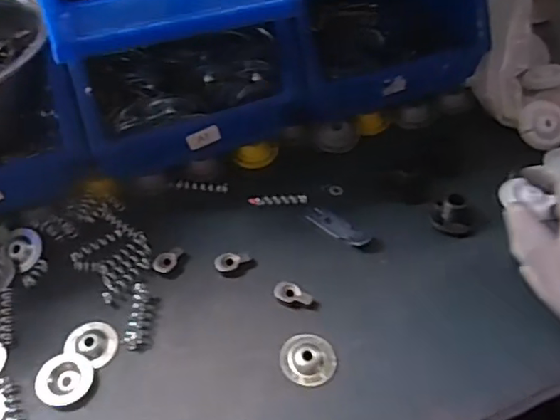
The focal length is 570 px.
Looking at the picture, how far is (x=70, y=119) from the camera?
18.31 inches

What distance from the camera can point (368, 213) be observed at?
1.716 feet

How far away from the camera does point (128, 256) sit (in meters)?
0.491

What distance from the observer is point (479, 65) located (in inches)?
23.09

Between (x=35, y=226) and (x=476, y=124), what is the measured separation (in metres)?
0.442

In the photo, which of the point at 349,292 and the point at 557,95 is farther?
the point at 557,95

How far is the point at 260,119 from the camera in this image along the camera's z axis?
0.536 metres

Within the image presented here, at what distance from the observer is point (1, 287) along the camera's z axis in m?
0.476

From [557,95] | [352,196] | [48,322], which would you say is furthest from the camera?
[557,95]

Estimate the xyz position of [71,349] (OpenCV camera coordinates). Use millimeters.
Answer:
(-161, 105, 436)

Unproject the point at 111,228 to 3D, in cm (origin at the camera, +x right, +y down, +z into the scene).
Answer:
(-15.4, 1.6, 50.8)

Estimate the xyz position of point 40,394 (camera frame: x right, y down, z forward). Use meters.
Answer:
(-0.174, 0.132, 0.413)

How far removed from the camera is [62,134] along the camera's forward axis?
1.546 feet

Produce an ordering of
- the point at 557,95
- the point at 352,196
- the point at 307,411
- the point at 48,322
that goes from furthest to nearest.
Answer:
the point at 557,95
the point at 352,196
the point at 48,322
the point at 307,411

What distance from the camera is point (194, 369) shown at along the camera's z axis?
430mm

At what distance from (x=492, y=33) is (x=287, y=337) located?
1.187 ft

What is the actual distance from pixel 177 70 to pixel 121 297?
199mm

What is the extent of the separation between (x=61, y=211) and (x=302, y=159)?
9.25 inches

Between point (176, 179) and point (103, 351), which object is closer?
point (103, 351)

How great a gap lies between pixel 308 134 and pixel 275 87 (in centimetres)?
7.7

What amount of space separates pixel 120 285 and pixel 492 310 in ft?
0.977

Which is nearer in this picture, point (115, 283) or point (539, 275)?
point (539, 275)

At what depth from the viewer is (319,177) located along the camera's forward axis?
55.3cm
